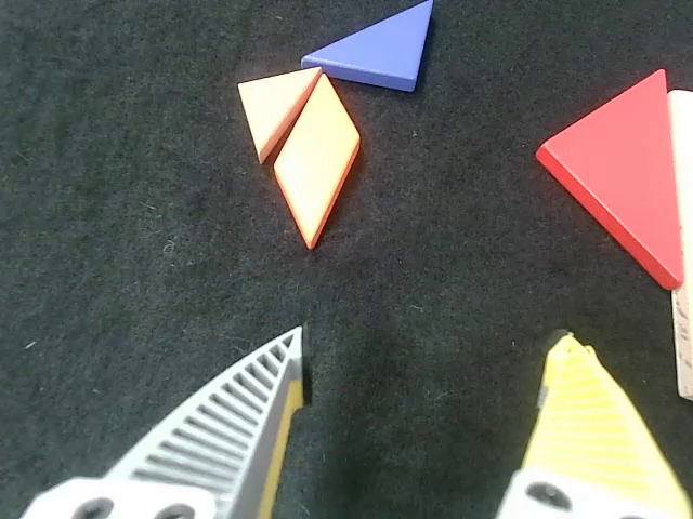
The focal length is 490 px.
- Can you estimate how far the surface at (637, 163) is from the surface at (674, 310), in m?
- Approximately 0.054 m
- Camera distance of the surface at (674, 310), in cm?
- Approximately 17.3 cm
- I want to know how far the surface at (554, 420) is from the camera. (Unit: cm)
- Approximately 10.8 cm
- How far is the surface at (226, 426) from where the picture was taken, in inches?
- Approximately 3.7 in
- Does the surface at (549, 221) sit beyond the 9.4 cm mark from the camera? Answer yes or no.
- Yes
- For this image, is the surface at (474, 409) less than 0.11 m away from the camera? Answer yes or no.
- No
